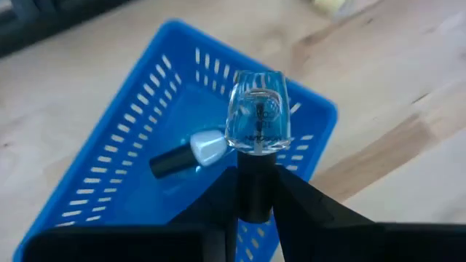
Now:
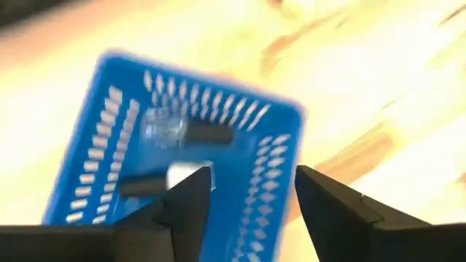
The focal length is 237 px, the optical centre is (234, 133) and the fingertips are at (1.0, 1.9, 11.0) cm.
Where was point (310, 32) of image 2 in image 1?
[340, 28]
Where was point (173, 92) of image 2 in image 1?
[218, 72]
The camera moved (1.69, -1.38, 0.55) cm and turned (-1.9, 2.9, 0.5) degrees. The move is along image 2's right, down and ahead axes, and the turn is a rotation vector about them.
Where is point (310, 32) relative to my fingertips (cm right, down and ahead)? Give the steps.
In image 1: (340, 28)
Lens distortion: small, but the shift is too small to rely on once the turn is undone
Estimated depth ≈ 19.8 cm
Right of the camera = (x − centre x) × depth / focal length = (310 − 234) × 19.8 / 237 = 6.3 cm
Down from the camera = (y − centre y) × depth / focal length = (32 − 133) × 19.8 / 237 = -8.4 cm
From the fingertips = (right, down, depth) − fingertips = (6.3, -8.4, 19.8) − (1.0, 1.9, 11.0) = (5.3, -10.3, 8.8) cm
If I closed now, would that point be between the fingertips? no
